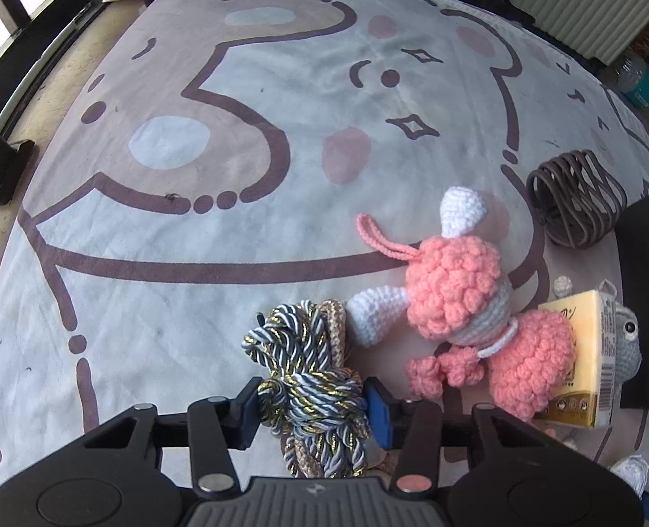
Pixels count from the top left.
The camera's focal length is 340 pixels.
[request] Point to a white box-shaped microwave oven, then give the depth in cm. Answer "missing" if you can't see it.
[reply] missing
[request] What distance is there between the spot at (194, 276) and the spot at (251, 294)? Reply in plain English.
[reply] In the real scene, the spot at (194, 276) and the spot at (251, 294) are separated by 3.5 cm, point to point.
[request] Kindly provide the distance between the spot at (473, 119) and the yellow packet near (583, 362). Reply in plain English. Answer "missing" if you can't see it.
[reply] The vector from the spot at (473, 119) to the yellow packet near (583, 362) has a length of 19.5 cm.
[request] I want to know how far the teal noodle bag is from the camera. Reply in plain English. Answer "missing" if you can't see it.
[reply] missing
